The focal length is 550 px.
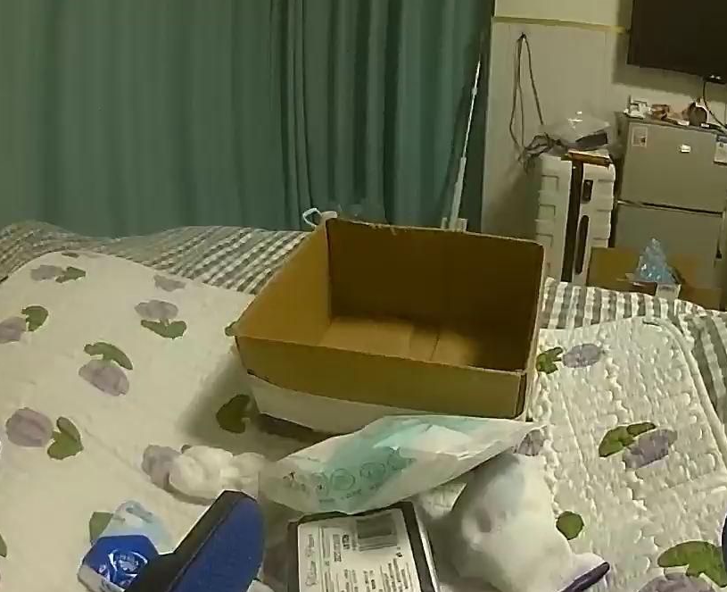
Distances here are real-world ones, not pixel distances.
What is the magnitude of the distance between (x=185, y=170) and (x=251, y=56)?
625mm

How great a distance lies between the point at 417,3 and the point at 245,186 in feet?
3.447

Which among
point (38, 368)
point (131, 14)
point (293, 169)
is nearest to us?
point (38, 368)

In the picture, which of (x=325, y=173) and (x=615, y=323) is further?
(x=325, y=173)

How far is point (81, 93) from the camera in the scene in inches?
51.87

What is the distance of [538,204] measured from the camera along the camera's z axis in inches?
71.74

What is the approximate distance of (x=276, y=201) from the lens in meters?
2.484

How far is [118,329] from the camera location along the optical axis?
0.526 metres

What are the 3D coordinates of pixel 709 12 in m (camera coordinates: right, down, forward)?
(1.254, -1.155, 1.619)

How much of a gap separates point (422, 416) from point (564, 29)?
2057 millimetres

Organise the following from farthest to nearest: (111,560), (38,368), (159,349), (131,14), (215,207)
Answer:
(215,207)
(131,14)
(159,349)
(38,368)
(111,560)

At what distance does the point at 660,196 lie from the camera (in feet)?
5.533

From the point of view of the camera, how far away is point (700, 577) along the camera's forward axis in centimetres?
22.5

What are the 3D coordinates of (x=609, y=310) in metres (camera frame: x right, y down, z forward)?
(0.273, 0.014, 0.571)

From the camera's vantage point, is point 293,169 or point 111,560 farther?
point 293,169

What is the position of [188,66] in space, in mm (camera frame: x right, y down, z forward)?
(-642, -786, 1738)

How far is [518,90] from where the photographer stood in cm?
208.1

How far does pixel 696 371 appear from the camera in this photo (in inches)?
15.92

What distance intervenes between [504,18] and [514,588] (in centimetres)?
221.8

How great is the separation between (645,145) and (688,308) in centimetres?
132.2

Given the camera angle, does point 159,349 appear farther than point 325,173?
No

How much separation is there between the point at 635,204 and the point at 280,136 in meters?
1.557

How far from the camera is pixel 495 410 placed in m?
0.370
